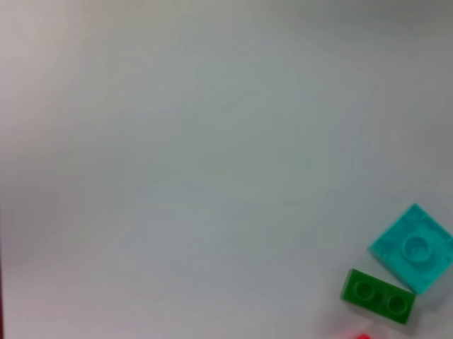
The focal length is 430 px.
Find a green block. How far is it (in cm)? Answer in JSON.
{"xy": [376, 297], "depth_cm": 21.0}
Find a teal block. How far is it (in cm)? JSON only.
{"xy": [412, 247], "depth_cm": 21.5}
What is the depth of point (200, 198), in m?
0.24
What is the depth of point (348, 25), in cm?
25.7
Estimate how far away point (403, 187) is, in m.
0.23
